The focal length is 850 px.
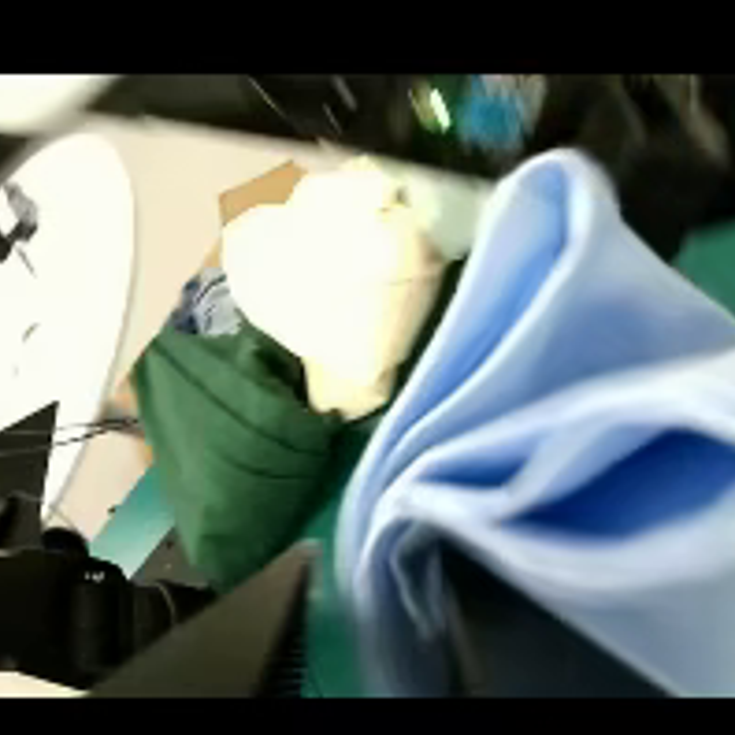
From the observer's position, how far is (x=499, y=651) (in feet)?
0.38

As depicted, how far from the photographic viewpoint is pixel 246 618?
0.13 m

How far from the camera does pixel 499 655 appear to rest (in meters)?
0.12

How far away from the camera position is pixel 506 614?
0.13 metres

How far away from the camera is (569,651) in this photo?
0.11 m

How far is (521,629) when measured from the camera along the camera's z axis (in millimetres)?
120

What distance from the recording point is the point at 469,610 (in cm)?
13.1

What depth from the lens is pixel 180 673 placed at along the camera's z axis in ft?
0.35

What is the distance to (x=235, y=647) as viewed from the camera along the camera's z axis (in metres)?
0.12
